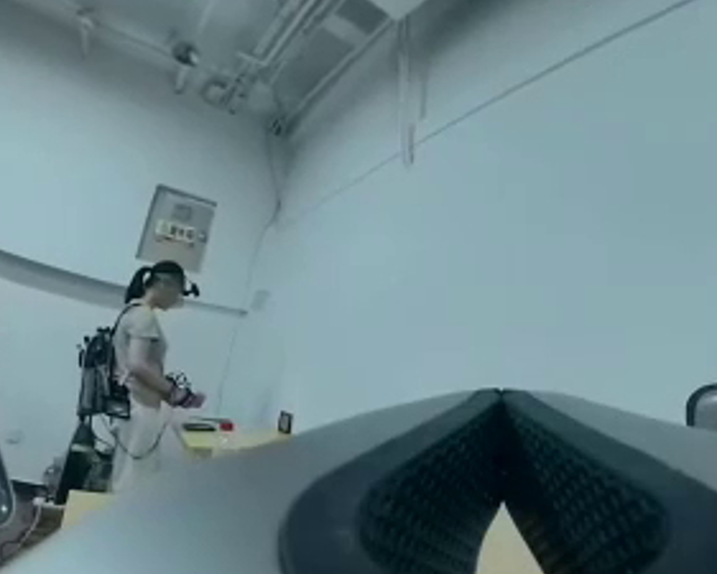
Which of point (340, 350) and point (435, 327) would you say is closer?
point (435, 327)

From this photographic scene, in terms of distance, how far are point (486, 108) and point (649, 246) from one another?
90.5 cm

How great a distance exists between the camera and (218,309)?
313.0cm

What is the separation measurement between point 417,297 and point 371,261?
0.419 metres

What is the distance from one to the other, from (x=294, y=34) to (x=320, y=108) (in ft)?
2.261

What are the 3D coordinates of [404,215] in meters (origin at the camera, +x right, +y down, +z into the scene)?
(0.197, -0.317, 1.720)

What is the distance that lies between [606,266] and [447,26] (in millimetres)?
1718

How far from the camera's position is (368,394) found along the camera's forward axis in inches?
68.25

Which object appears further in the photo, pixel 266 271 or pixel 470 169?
pixel 266 271

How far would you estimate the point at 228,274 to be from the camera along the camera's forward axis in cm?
316.7

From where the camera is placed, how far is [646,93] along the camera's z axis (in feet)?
2.573

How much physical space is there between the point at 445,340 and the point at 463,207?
1.635 ft

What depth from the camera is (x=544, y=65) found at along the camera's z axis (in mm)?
1126

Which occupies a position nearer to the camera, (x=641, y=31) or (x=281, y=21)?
(x=641, y=31)

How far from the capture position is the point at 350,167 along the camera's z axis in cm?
230.0

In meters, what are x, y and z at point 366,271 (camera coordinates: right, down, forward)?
(0.034, -0.072, 1.909)

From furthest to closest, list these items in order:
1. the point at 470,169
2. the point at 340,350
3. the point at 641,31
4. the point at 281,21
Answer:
the point at 281,21 > the point at 340,350 > the point at 470,169 > the point at 641,31

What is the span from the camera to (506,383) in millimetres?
1109

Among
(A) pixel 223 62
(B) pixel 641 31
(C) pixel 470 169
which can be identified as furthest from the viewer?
(A) pixel 223 62

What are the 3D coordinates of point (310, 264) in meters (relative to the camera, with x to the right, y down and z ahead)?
(-0.303, -0.139, 2.513)

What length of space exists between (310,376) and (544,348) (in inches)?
59.17

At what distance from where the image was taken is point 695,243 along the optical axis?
0.665 meters

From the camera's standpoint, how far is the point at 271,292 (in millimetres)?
3021
